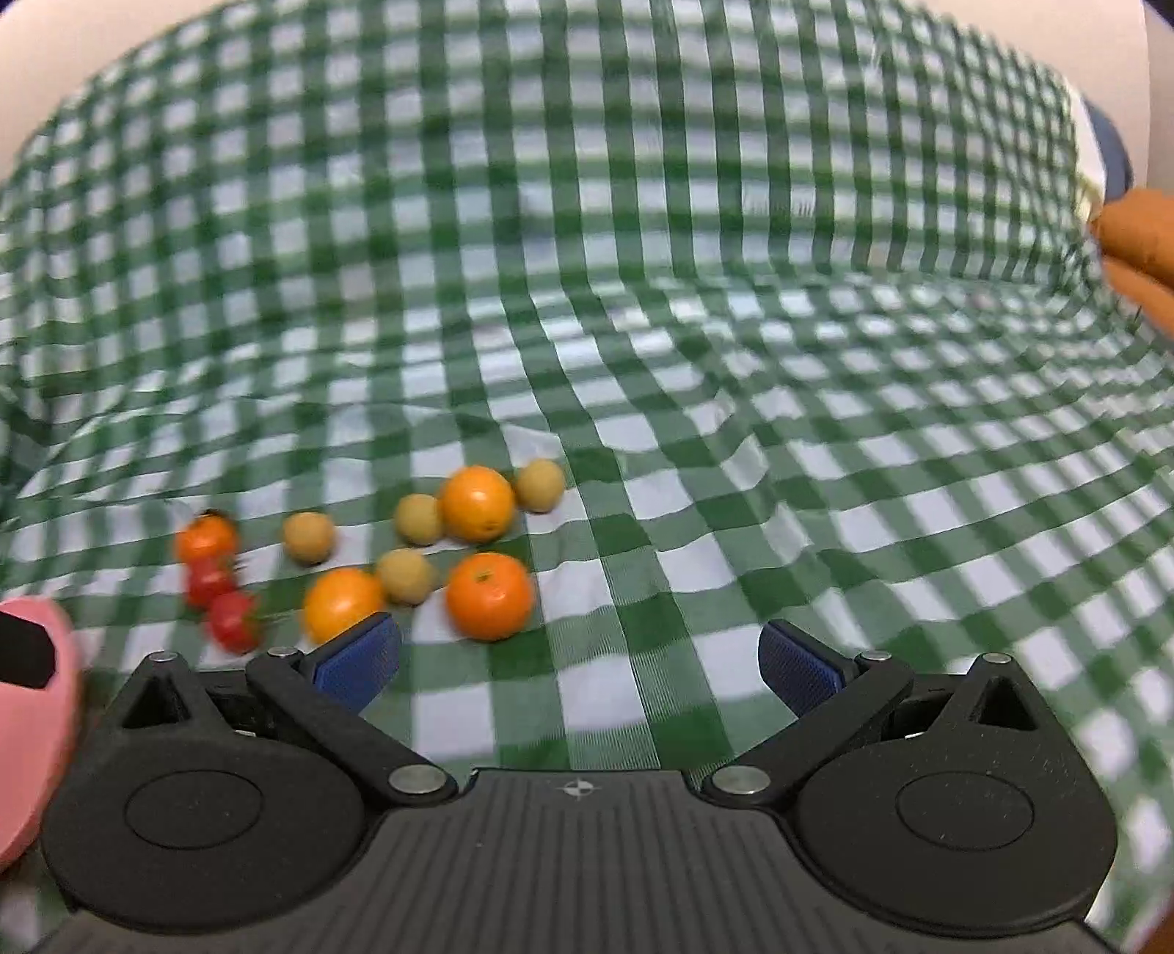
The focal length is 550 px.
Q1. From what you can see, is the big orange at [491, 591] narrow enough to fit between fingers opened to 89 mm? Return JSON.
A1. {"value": true}

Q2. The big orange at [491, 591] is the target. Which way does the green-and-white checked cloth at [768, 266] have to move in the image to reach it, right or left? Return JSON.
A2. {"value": "left"}

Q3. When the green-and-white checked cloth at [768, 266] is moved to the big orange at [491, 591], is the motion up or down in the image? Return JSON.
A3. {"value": "down"}

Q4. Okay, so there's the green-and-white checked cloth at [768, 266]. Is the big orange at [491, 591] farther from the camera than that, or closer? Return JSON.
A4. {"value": "closer"}

